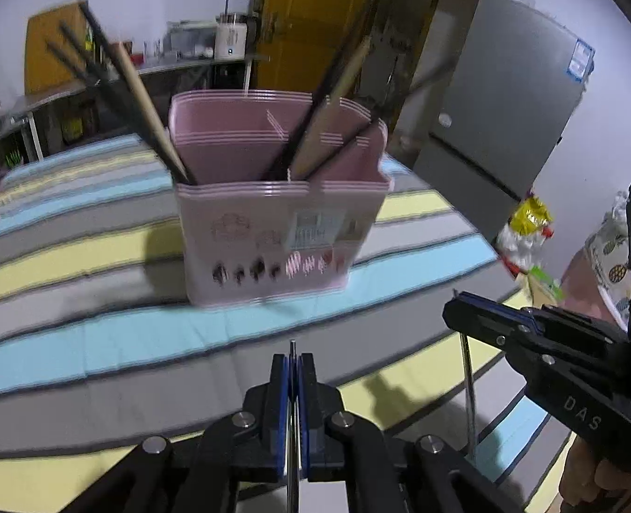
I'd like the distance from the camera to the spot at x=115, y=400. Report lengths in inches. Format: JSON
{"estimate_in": 5.8}

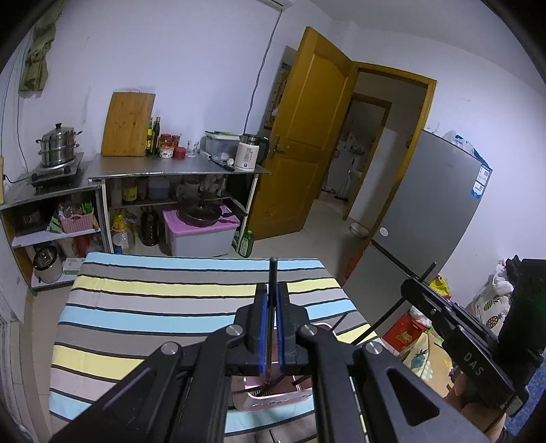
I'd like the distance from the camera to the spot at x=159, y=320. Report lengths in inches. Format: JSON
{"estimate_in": 14.1}

